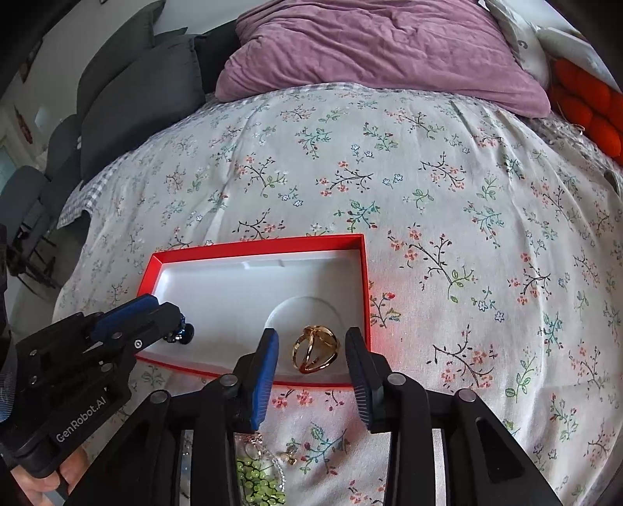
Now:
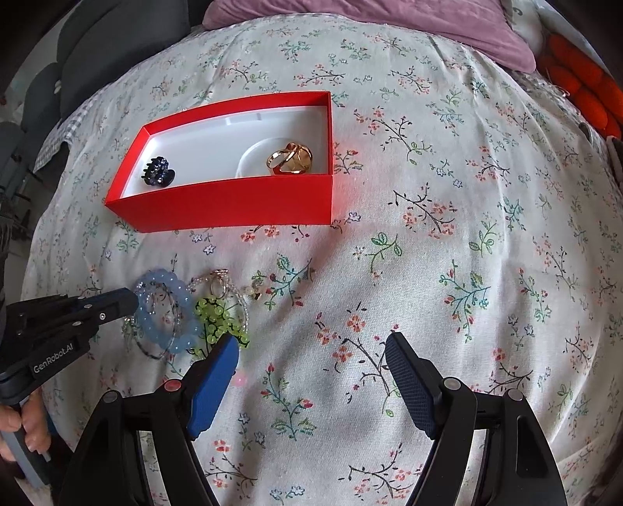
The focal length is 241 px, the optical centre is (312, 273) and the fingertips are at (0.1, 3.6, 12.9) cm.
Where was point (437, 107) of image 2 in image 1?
[475, 209]
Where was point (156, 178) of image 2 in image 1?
[174, 337]
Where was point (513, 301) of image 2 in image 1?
[542, 430]
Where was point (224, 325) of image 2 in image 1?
[262, 484]
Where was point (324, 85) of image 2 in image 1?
[351, 191]
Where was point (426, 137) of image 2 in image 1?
[467, 260]
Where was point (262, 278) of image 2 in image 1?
[296, 445]
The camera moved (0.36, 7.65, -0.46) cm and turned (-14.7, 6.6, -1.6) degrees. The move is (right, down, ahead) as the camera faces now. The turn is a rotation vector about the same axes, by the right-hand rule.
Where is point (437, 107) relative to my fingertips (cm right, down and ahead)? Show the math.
In image 1: (475, 209)
Lens distortion: too large to triangulate
Depth ~ 19.3 cm
Right of the camera ~ 13.9 cm
Down from the camera ~ -18.6 cm
Offset = (right, down, depth) - fingertips = (13.9, -18.6, 19.3) - (0.1, 3.6, 12.9) = (13.8, -22.2, 6.4) cm
Would closing now pinch that exact spot? no
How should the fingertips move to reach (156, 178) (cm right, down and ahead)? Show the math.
In image 1: (174, 337)
Lens distortion: too large to triangulate
Depth ~ 14.4 cm
Right of the camera ~ -11.8 cm
Down from the camera ~ -7.2 cm
Offset = (right, down, depth) - fingertips = (-11.8, -7.2, 14.4) - (0.1, 3.6, 12.9) = (-11.9, -10.8, 1.5) cm
Would closing now pinch that exact spot? no
